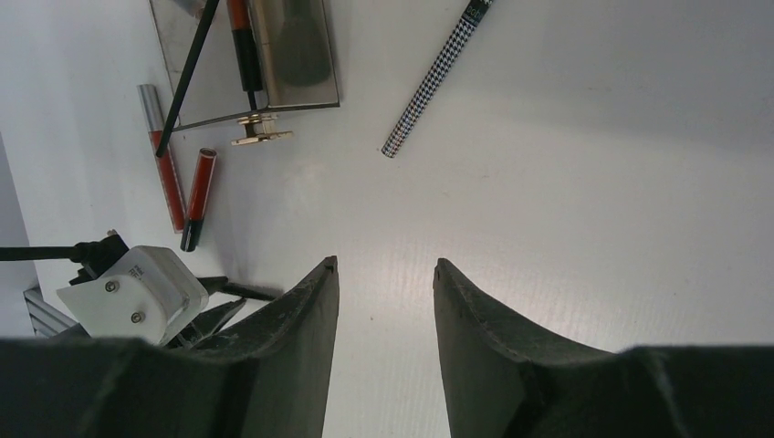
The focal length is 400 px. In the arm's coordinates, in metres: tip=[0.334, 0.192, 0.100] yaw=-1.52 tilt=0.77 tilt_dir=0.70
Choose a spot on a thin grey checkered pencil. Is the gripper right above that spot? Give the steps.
Thin grey checkered pencil: pixel (439, 68)
Spot straight below the gripper: (468, 206)
Error right in the image ≈ -0.018 m
Error up in the image ≈ 0.074 m
Image right, in the arm's axes = (cos(yaw), sin(yaw)) = (cos(-1.52), sin(-1.52)) = (0.051, -0.999)
Image up, in the arm's axes = (-sin(yaw), cos(yaw)) = (0.999, 0.051)
Move = error right · image right + error up · image up = -0.018 · (0.051, -0.999) + 0.074 · (0.999, 0.051) = (0.073, 0.022) m
New position = tip + move = (0.334, 0.192) + (0.073, 0.022) = (0.407, 0.214) m
Distance to move = √(0.073² + 0.022²) = 0.076 m
Lined up (within 0.02 m)? 0.076 ≥ 0.02, so no
